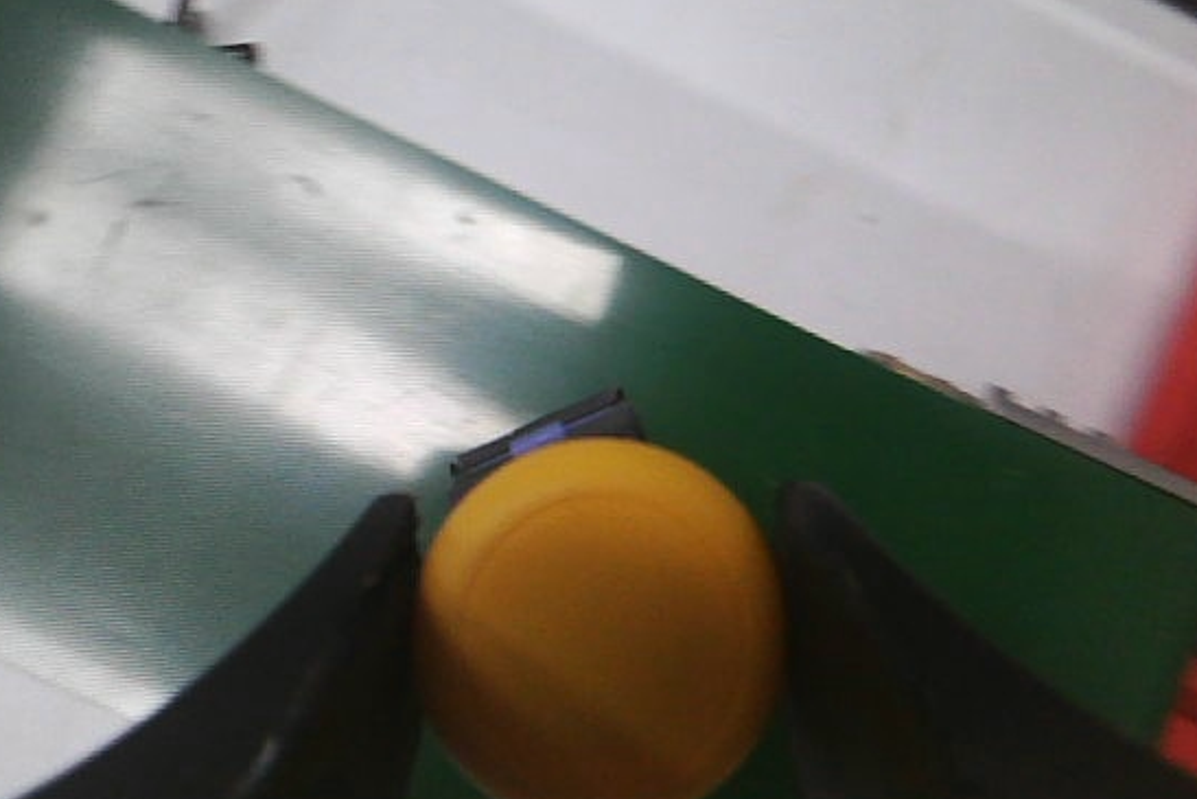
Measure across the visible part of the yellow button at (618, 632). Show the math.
True span ≈ 3.4 cm
Endpoints: (416, 632), (782, 632)
Span in the image = 782 − 416 = 366 px
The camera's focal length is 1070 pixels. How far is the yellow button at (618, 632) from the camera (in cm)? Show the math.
Distance from the camera = focal length × true span ÷ span in the image = 1070 × 3.4 ÷ 366 = 9.9 cm
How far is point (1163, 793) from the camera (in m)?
0.06
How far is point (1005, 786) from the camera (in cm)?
6.4
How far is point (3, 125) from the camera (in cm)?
26.6
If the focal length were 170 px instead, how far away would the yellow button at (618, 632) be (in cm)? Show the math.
Distance from the camera = focal length × true span ÷ span in the image = 170 × 3.4 ÷ 366 = 1.6 cm
